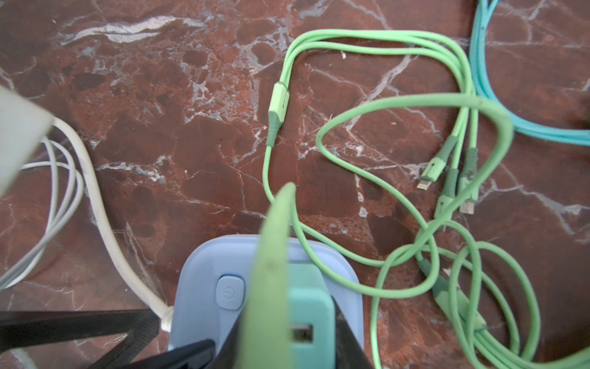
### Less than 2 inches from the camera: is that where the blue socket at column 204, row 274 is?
No.

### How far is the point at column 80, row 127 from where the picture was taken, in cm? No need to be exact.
Approx. 16 centimeters.

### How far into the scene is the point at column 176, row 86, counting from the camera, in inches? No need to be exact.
Approx. 6 inches.

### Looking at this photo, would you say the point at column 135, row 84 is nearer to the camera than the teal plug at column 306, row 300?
No.

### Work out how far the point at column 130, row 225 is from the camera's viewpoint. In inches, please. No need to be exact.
Approx. 6 inches.

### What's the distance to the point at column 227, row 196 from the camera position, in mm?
Approx. 147 millimeters.

